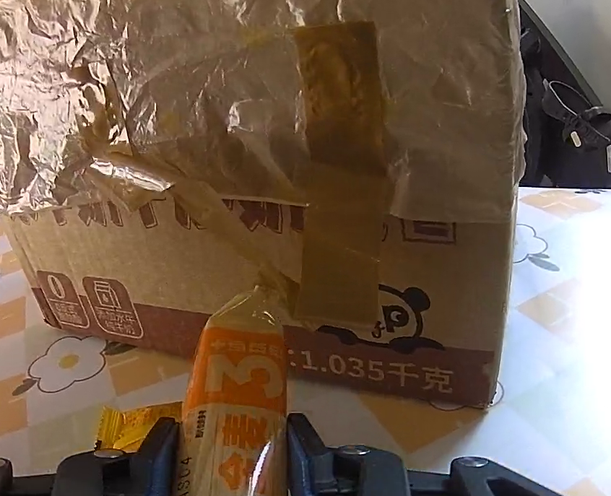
**Could you tell me how far apart the surface at x=152, y=373 and the surface at x=129, y=439 really are?**
6.0 centimeters.

**Identify whichever of the surface at x=362, y=62 and the surface at x=287, y=204 lies farther from the camera.**
The surface at x=287, y=204.

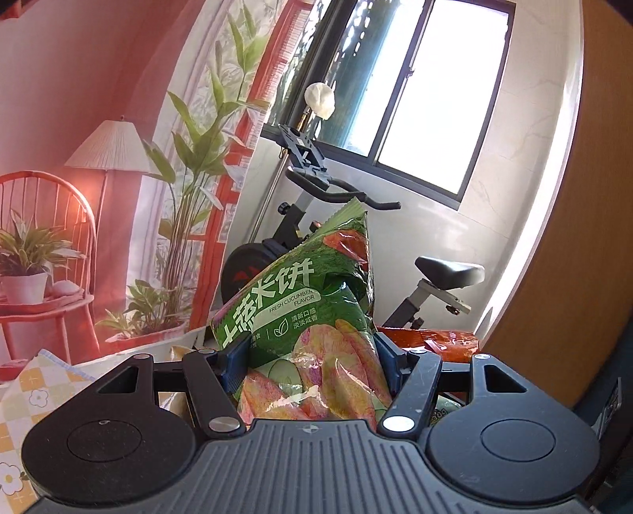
**Could you tell me how far apart the surface at x=130, y=160 and the surface at x=398, y=358 really are?**
74.5 centimeters.

**Identify whichever of the surface at x=130, y=160 and the surface at x=521, y=427 lies farther from the camera.**
The surface at x=130, y=160.

